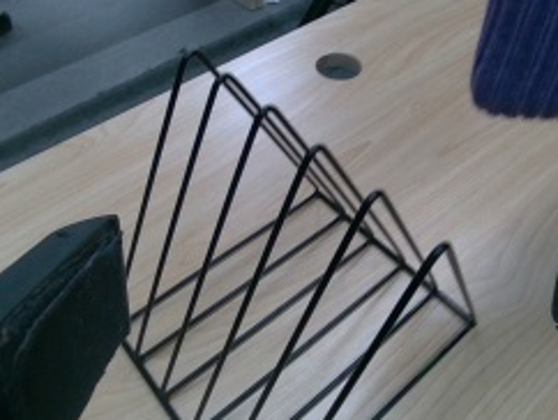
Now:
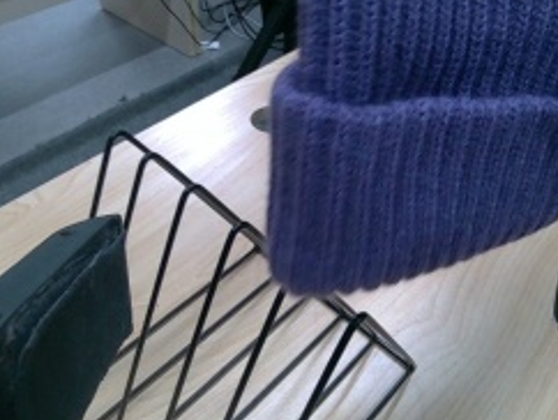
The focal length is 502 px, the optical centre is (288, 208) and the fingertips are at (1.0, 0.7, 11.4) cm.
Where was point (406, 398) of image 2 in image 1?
[466, 352]
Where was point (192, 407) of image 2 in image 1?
[248, 341]
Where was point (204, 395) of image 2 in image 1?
[261, 331]
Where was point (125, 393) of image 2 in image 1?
[184, 322]
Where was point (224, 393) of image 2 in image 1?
[282, 330]
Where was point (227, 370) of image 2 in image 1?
[285, 308]
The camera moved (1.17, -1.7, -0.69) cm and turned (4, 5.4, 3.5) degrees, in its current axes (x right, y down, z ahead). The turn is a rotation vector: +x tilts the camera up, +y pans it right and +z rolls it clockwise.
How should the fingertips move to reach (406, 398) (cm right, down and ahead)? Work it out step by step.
Same point in image 1: (466, 352)
Lens distortion: small
Without the rotation = (466, 352) rotated by (-4, -5.4, -3.5) degrees = (427, 376)
Shift in y = 376 - 398 = -22 px
Pixels from centre = 376 - 208 = 168 px
Depth = (focal length * move down - pixels from centre * move ahead) / shift = (502 * (-1.7) - 168 * (-0.69)) / (-22) = (-853.4 - (-115.92)) / (-22) = -737.48 / (-22) = 33.5 cm
Right of the camera = (x - centre x) * depth / focal length = (406 - 288) * 33.5 / 502 = 7.9 cm
Down from the camera = (y - centre y) * depth / focal length = (398 - 208) * 33.5 / 502 = 12.7 cm
Offset = (right, down, depth) - fingertips = (7.9, 12.7, 33.5) - (1.0, 0.7, 11.4) = (6.9, 12.0, 22.1) cm
Would the fingertips close on that exact spot? no
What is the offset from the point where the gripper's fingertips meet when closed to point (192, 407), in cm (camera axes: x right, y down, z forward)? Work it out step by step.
Same point in image 1: (248, 341)
Lens distortion: small
Without the rotation = (248, 341) rotated by (-4, -5.4, -3.5) degrees = (208, 385)
Shift in y = 385 - 407 = -22 px
Pixels from centre = 385 - 208 = 177 px
Depth = (focal length * move down - pixels from centre * move ahead) / shift = (502 * (-1.7) - 177 * (-0.69)) / (-22) = (-853.4 - (-122.13)) / (-22) = -731.27 / (-22) = 33.2 cm
Right of the camera = (x - centre x) * depth / focal length = (192 - 288) * 33.2 / 502 = -6.3 cm
Down from the camera = (y - centre y) * depth / focal length = (407 - 208) * 33.2 / 502 = 13.2 cm
Offset = (right, down, depth) - fingertips = (-6.3, 13.2, 33.2) - (1.0, 0.7, 11.4) = (-7.3, 12.5, 21.8) cm
Would the fingertips close on that exact spot? no
